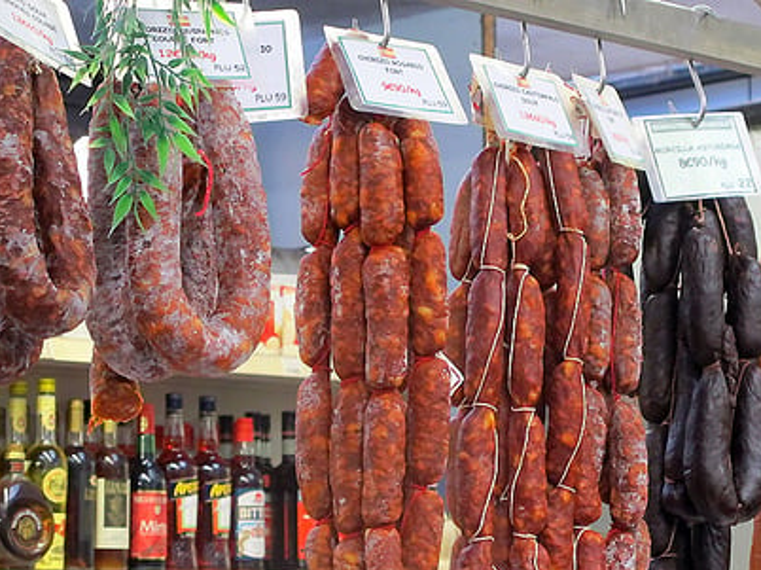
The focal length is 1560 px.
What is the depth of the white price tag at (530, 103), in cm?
235.2
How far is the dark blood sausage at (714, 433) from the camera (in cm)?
254.3
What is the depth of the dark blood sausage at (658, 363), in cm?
265.8
